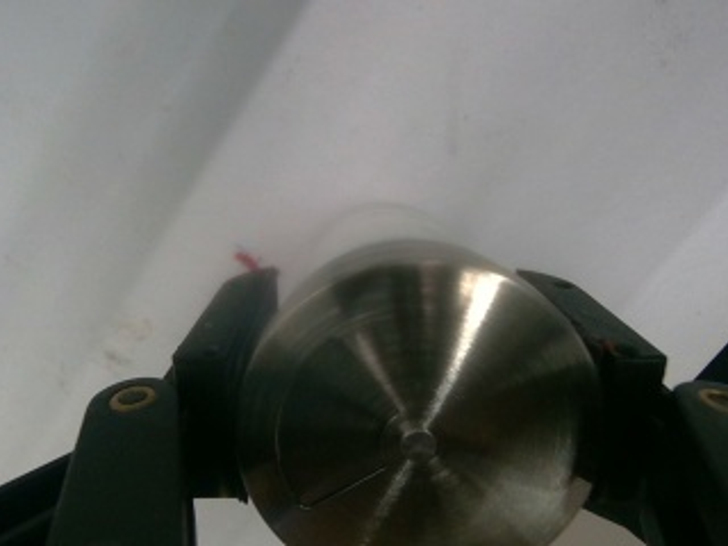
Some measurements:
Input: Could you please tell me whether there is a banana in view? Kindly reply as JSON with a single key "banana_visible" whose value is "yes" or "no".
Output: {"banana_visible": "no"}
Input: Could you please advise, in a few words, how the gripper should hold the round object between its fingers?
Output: Grip firmly on opposite sides.
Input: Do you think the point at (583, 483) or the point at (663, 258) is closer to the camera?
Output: the point at (583, 483)
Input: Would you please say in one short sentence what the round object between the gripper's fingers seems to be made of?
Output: It seems to be made of brushed metal.
